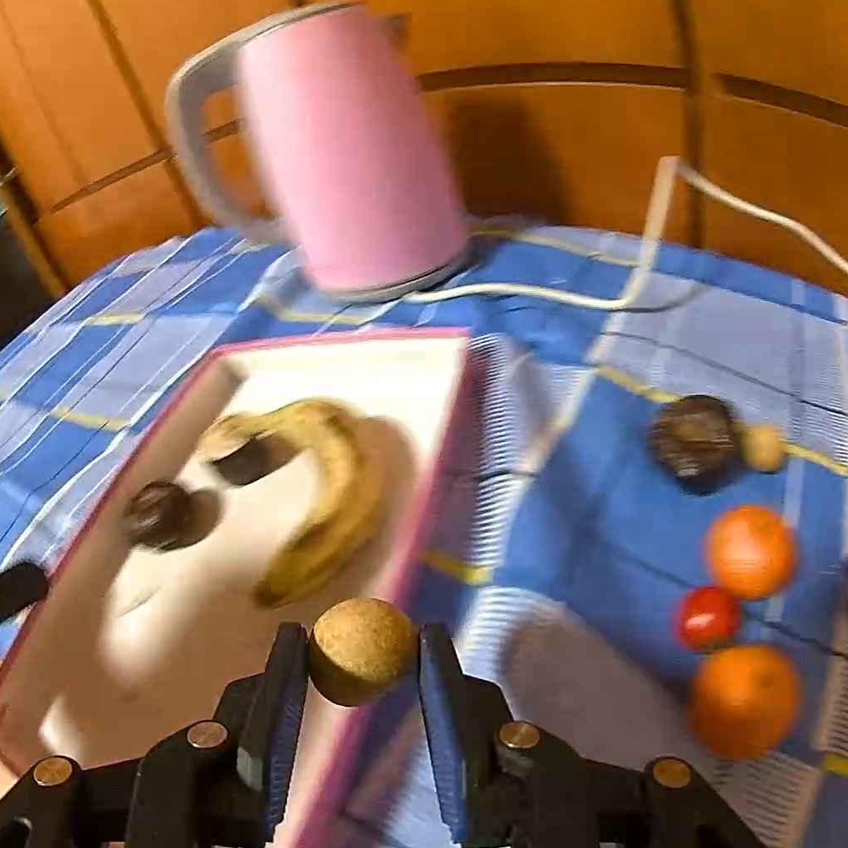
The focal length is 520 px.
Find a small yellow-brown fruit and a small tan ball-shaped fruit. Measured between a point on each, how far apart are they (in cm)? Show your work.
Small yellow-brown fruit: pixel (764, 441), depth ≈ 19.1 cm
Small tan ball-shaped fruit: pixel (360, 646), depth ≈ 10.9 cm
Difference across the image ≈ 20.3 cm
Depth difference = 19.1 − 10.9 = 8.2 cm
Total distance = √(difference across the image² + depth difference²) = √(20.3² + 8.2²) = 21.9 cm
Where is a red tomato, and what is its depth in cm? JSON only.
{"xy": [708, 611], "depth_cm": 15.2}
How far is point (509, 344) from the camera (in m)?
0.284
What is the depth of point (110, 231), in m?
0.932
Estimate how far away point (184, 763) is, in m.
0.068
